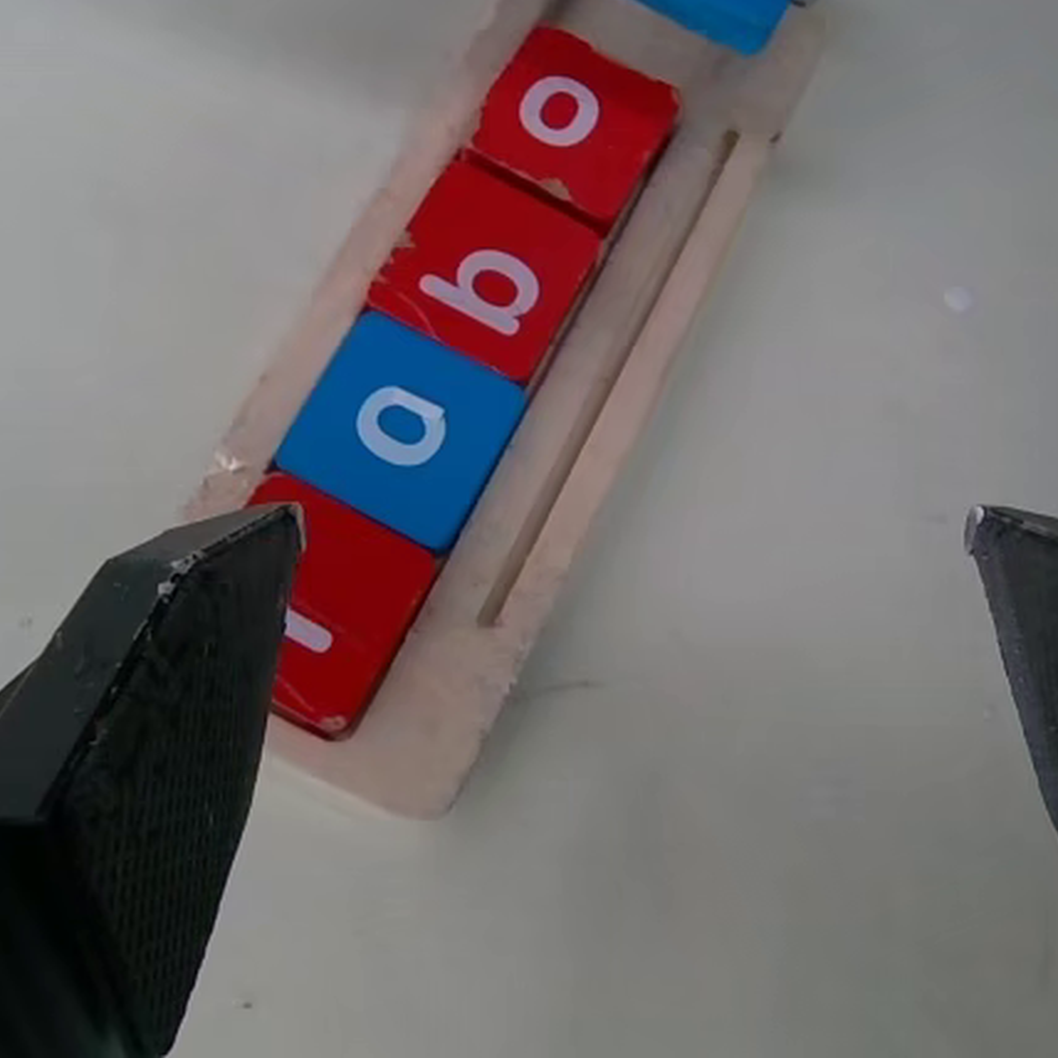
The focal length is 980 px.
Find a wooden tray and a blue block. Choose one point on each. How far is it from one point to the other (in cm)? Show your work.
Wooden tray: pixel (409, 760), depth ≈ 14.9 cm
Blue block: pixel (404, 428), depth ≈ 15.6 cm
Difference across the image ≈ 5.1 cm
Depth difference = 15.6 - 14.9 = 0.7 cm
Distance = √(difference across the image² + depth difference²) = √(5.1² + 0.7²) = 5.1 cm
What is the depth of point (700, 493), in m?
0.169
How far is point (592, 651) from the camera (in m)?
0.160
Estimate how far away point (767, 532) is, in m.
0.168
